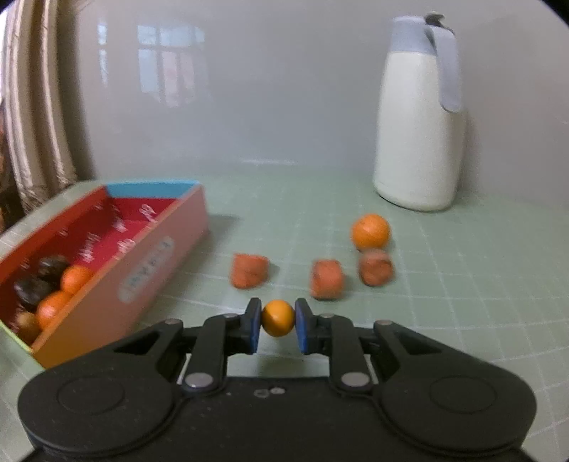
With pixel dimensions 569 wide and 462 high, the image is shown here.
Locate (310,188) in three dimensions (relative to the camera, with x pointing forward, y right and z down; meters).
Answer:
(0.392, 0.048, -0.080)

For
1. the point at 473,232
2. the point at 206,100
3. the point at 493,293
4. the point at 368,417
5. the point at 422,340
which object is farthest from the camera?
the point at 206,100

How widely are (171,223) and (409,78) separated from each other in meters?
0.310

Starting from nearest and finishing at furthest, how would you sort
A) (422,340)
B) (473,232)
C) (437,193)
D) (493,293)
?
(422,340)
(493,293)
(473,232)
(437,193)

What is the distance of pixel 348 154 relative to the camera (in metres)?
0.426

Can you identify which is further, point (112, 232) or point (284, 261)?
point (112, 232)

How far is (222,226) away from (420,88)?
29.4cm

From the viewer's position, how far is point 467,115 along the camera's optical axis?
326 mm

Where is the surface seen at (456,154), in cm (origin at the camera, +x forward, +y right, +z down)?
(27.6, 23.3, -11.4)

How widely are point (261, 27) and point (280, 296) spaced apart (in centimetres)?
42.9

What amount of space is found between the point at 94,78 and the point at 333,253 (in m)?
0.692

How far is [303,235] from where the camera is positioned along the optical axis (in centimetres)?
28.4

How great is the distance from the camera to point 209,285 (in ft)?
0.728

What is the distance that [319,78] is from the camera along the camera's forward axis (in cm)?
36.9

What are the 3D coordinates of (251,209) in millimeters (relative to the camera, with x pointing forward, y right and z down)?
(341, -35, -41)

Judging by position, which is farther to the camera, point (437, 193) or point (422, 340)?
point (437, 193)

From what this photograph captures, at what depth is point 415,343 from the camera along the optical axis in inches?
2.83

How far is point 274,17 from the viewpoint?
0.324 metres

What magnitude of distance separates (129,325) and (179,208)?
115 mm

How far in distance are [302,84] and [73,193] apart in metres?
0.548

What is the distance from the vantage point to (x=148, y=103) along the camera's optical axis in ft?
1.507

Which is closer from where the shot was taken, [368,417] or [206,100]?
[368,417]

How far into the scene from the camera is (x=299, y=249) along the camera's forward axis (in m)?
0.263
